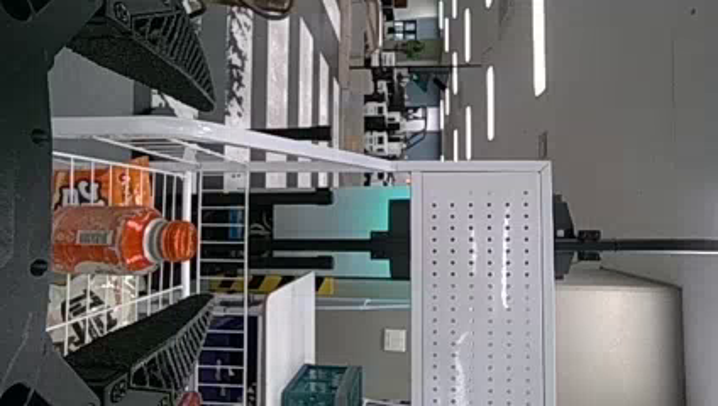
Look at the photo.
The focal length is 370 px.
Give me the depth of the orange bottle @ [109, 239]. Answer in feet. About 1.0 feet.
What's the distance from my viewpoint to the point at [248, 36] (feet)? About 9.4 feet.
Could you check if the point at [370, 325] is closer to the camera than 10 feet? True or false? True.
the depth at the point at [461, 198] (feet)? About 1.7 feet.
